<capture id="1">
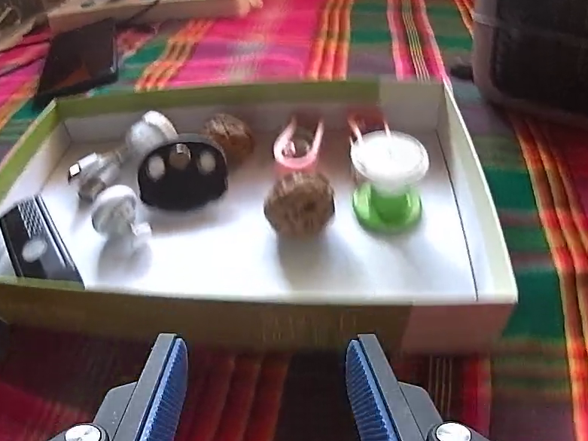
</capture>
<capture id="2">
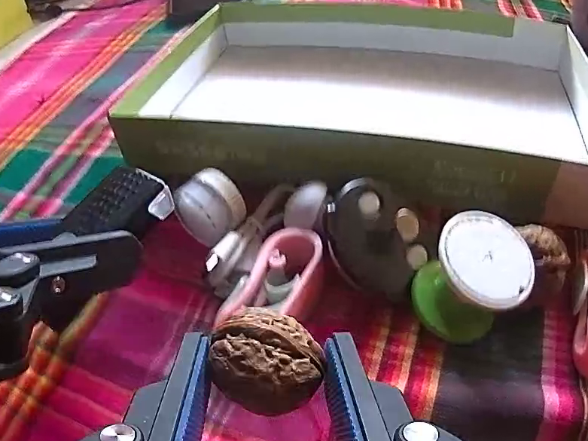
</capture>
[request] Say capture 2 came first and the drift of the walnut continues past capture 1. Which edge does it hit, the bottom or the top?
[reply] The top
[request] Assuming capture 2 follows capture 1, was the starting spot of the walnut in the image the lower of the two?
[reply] No
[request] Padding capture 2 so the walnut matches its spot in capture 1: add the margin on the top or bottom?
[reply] Bottom
